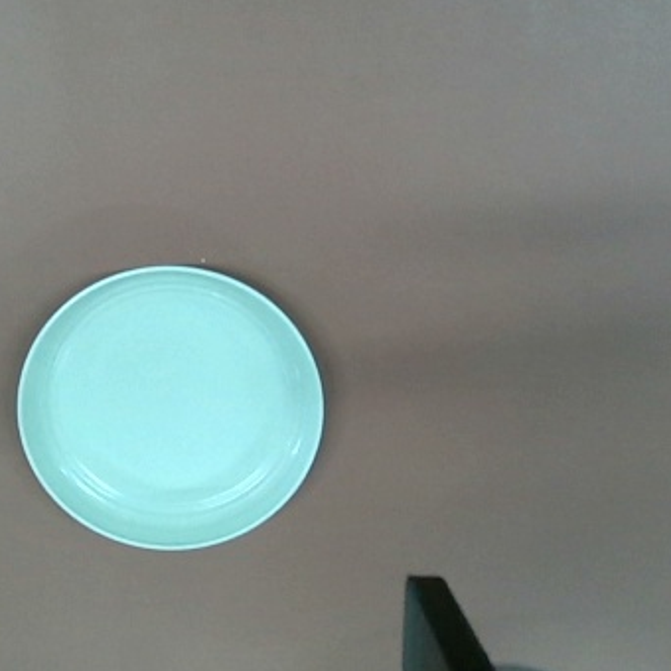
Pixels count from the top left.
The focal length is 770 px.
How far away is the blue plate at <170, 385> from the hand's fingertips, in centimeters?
34.2

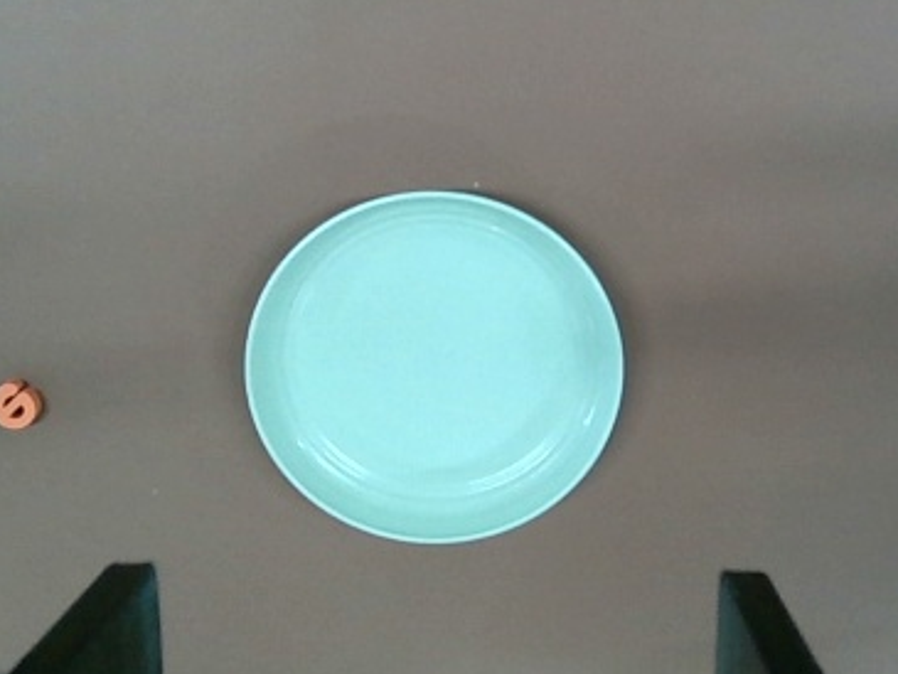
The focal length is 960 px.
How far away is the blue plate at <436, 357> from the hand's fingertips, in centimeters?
34.7

